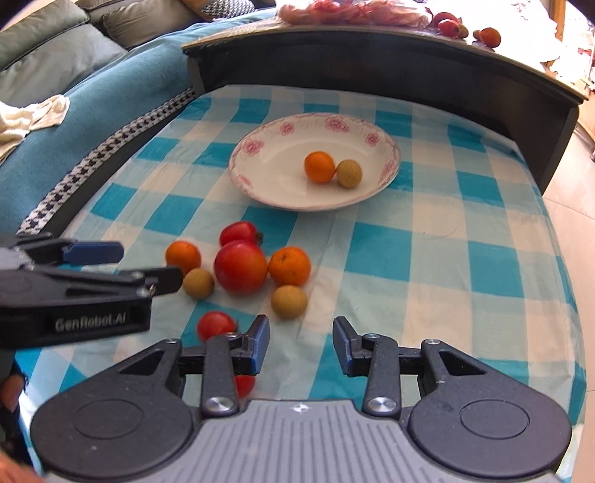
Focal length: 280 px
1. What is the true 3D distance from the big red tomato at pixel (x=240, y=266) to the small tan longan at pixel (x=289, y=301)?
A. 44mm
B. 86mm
A. 44mm
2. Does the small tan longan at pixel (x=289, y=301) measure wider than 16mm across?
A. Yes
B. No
A. Yes
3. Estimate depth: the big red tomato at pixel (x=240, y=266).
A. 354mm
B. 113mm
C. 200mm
C. 200mm
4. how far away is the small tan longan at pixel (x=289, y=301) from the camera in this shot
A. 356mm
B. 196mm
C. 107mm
B. 196mm
